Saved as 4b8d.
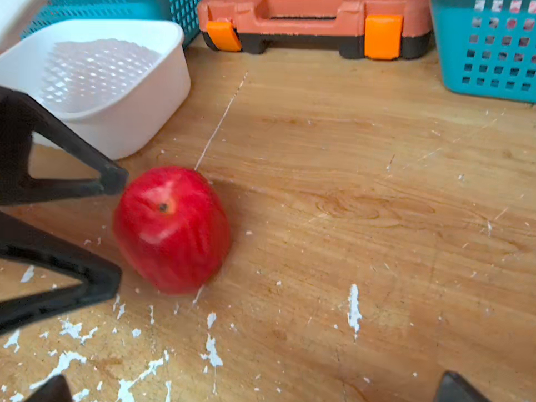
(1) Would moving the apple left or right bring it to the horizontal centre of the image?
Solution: Right.
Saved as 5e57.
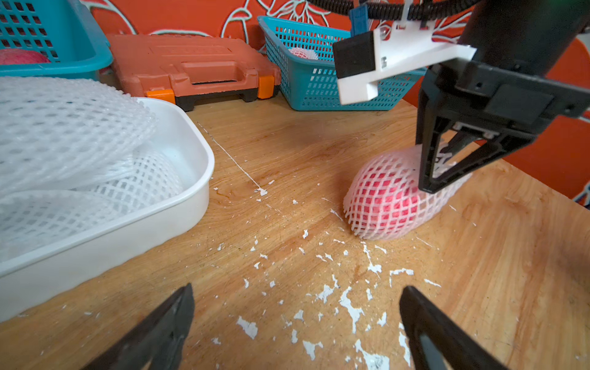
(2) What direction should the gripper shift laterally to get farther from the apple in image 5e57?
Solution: Left.
